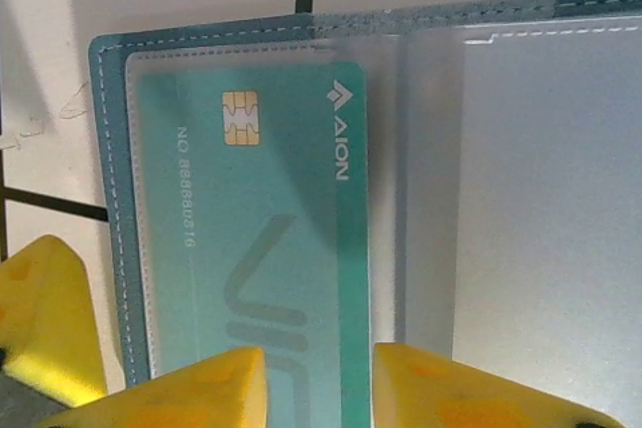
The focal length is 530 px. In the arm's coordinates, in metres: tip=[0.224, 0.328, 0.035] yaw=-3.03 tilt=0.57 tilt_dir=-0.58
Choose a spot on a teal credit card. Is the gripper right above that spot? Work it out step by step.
Teal credit card: at (250, 158)
Going straight down, the gripper lands at: (352, 339)
Gap right in the image ≈ -0.021 m
Gap up in the image ≈ 0.037 m
Image right, in the arm's axes = (cos(yaw), sin(yaw)) = (cos(-3.03), sin(-3.03)) = (-0.994, -0.111)
Image up, in the arm's axes = (-sin(yaw), cos(yaw)) = (0.111, -0.994)
Move = gap right × image right + gap up × image up = -0.021 × (-0.994, -0.111) + 0.037 × (0.111, -0.994) = (0.025, -0.034) m
Target = tip + move = (0.224, 0.328) + (0.025, -0.034) = (0.249, 0.294) m
Length of the move = √(0.025² + (-0.034)²) = 0.042 m
Lined up (within 0.02 m)? 0.042 ≥ 0.02, so no
